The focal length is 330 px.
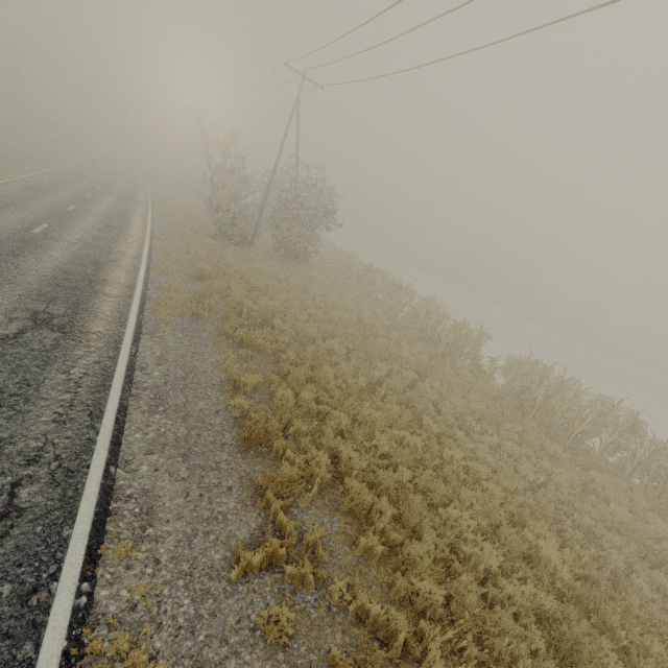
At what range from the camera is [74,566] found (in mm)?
3691

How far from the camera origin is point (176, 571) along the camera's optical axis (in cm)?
411

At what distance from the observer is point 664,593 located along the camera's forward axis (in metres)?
6.38

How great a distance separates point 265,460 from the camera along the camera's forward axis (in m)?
6.24

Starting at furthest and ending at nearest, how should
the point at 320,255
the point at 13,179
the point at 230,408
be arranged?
the point at 320,255 > the point at 13,179 > the point at 230,408

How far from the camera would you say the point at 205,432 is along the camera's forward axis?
6.39 meters

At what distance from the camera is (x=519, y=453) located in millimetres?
9570

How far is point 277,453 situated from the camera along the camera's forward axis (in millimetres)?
6406

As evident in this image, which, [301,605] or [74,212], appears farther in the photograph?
[74,212]

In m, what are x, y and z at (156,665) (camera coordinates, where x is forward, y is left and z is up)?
(3.30, 1.76, -3.28)

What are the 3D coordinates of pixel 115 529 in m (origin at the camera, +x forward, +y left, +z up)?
(4.27, 2.80, -2.50)

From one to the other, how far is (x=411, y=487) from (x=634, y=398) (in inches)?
950

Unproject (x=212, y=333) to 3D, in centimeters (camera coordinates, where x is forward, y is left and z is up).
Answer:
(1030, 375, 2)

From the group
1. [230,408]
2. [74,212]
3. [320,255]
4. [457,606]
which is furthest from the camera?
[320,255]

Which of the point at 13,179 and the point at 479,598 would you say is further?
the point at 13,179

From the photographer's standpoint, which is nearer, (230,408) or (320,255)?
(230,408)

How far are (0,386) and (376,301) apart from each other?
17549 millimetres

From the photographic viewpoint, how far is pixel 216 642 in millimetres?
3615

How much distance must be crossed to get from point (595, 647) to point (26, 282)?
13.8 meters

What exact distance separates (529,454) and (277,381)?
24.7ft

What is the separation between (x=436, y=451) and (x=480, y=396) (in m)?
4.80

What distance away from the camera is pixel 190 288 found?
43.5 feet

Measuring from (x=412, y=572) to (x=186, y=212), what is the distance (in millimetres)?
30390
